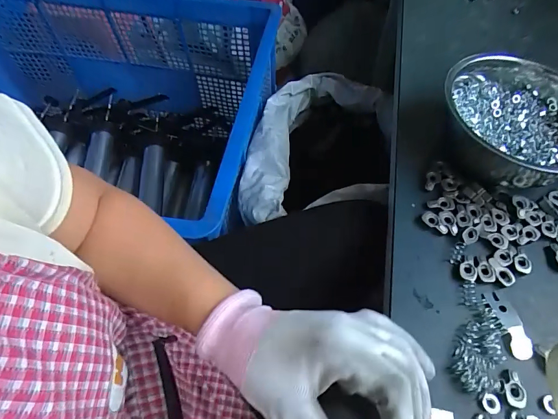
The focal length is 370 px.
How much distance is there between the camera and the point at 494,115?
0.422 meters

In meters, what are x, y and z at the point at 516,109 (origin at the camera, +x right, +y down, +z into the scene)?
(0.288, -0.121, 0.422)

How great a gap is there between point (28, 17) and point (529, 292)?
3.684 feet

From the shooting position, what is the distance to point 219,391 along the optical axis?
1.353 ft

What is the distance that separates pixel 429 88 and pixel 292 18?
0.921 metres

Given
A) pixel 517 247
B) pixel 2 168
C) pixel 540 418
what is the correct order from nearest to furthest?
pixel 2 168 → pixel 540 418 → pixel 517 247

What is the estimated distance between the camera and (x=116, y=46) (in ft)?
3.047

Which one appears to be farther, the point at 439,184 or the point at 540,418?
the point at 439,184

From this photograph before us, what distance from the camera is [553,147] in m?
0.397

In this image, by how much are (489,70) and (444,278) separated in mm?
261

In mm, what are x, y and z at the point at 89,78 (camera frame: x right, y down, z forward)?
(-486, -341, 976)

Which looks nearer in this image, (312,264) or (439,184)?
(439,184)

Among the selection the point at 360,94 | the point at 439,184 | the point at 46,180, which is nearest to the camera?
the point at 46,180

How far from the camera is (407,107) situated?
457 millimetres

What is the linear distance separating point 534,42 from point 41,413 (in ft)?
2.352

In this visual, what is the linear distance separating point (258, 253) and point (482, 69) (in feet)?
1.168

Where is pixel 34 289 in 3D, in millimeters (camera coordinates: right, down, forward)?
(-131, 43, 208)

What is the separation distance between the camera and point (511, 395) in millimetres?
296

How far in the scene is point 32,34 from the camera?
91.2cm

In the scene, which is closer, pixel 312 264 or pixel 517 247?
pixel 517 247

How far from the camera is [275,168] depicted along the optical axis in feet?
2.078

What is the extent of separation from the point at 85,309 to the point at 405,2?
59.5cm

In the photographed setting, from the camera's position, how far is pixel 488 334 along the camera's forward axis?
32.0 cm
